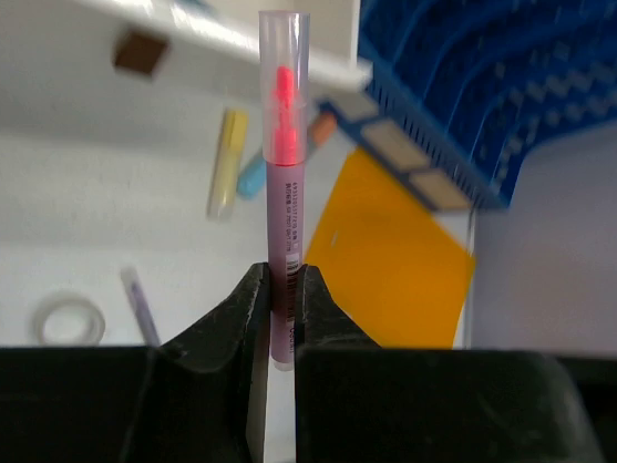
The distance from the camera to the spot at pixel (448,19) is 48.6 cm.
The distance from the camera to the spot at pixel (170,242) is 42.6 cm.
The distance from the camera to the spot at pixel (394,84) is 43.7 cm.
The distance from the camera to the spot at pixel (528,203) is 70.4 cm.
The distance from the camera to the spot at pixel (451,333) is 68.4 cm.
The distance from the camera to the spot at pixel (464,300) is 70.8 cm.
